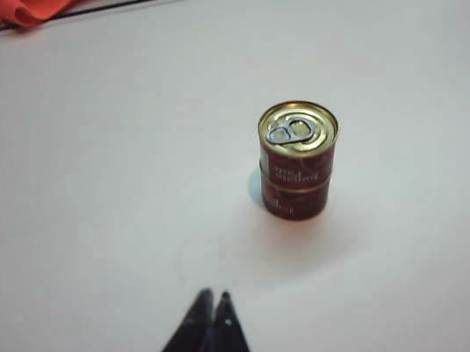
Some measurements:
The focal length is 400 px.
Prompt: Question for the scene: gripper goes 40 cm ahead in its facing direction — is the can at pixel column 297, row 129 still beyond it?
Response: no

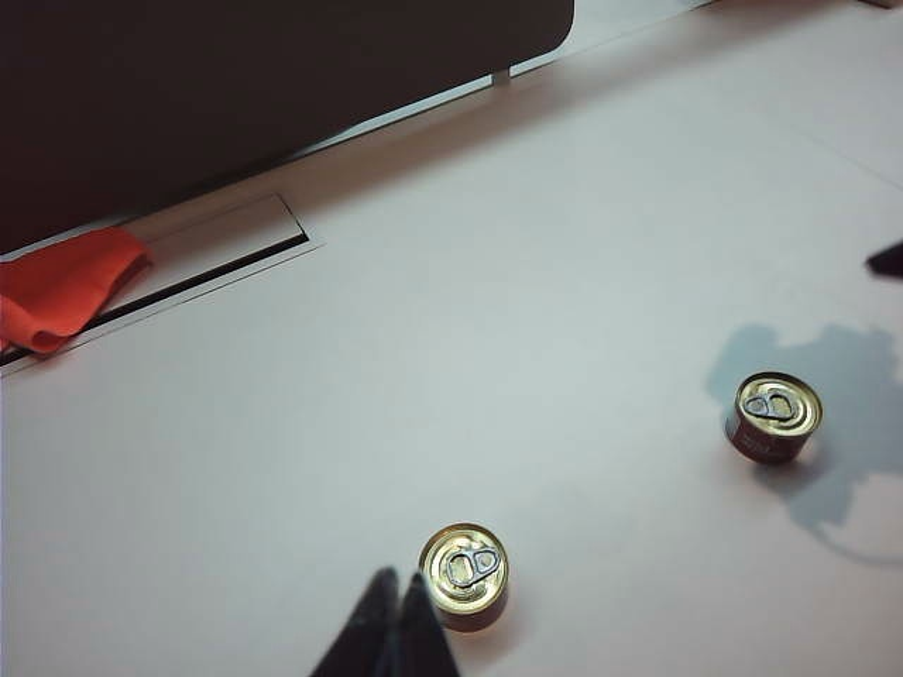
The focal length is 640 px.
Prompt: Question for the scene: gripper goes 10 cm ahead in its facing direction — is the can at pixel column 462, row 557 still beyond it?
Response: yes

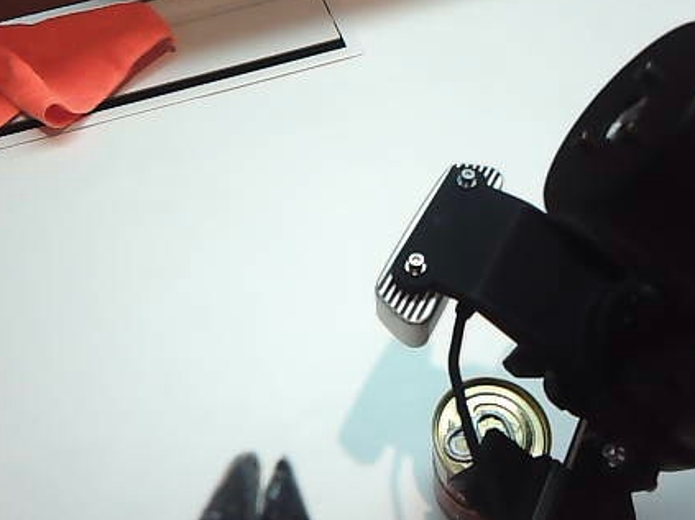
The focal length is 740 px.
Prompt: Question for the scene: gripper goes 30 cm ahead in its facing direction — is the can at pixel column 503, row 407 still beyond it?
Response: no

